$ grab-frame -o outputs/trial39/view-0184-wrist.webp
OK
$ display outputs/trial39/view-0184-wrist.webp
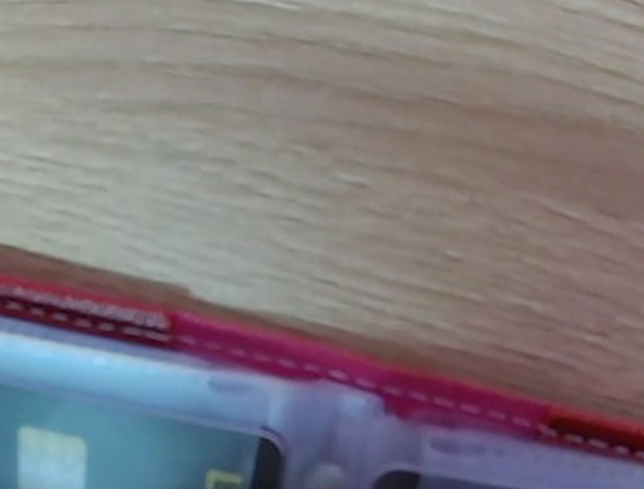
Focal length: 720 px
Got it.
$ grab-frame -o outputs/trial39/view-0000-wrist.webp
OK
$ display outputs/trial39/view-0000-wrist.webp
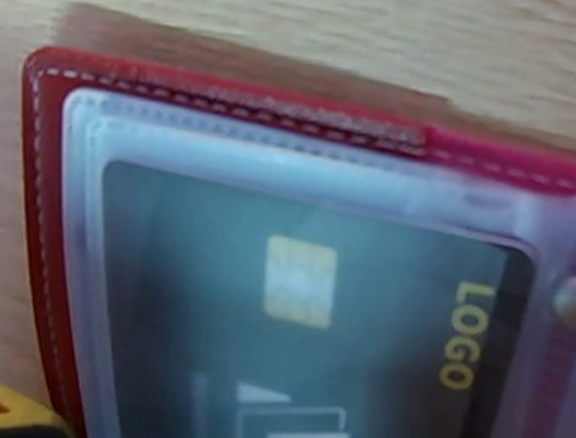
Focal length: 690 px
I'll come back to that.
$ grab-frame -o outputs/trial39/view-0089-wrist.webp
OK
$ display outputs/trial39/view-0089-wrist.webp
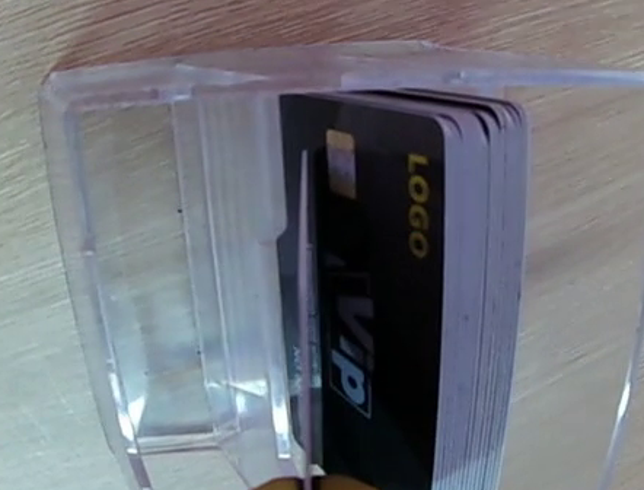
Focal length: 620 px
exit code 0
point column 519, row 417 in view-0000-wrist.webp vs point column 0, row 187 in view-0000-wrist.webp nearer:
point column 519, row 417 in view-0000-wrist.webp
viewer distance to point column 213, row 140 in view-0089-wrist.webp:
141 mm
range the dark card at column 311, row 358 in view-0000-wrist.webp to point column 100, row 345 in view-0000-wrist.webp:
35 mm
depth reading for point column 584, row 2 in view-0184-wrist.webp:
68 mm
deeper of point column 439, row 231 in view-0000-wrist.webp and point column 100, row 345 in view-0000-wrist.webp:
point column 100, row 345 in view-0000-wrist.webp
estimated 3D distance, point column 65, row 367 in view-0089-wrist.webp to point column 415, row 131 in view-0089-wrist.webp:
118 mm
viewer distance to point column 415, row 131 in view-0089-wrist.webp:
86 mm
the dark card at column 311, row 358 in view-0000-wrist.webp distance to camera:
85 mm
